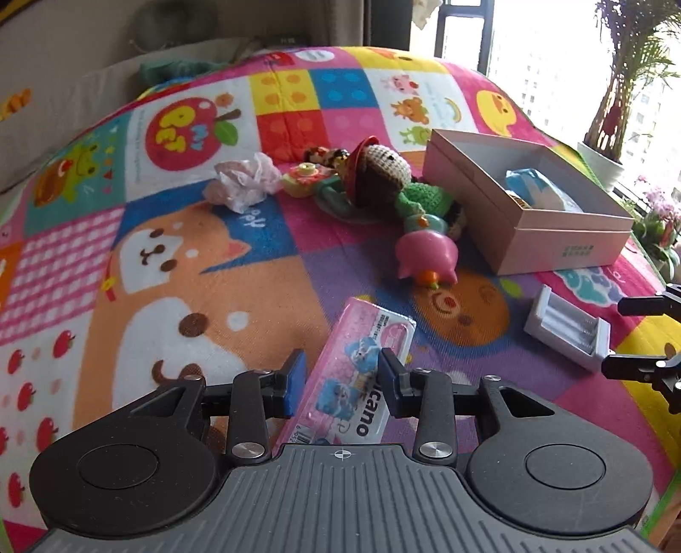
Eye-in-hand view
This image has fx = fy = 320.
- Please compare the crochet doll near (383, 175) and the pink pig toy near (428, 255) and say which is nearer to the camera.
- The pink pig toy
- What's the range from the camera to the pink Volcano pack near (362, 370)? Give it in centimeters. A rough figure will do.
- 14 cm
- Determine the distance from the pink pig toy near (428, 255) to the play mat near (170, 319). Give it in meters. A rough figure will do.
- 0.20 m
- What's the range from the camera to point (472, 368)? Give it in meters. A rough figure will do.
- 0.19 m
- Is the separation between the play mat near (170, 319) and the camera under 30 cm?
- Yes
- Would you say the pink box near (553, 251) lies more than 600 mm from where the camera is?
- No
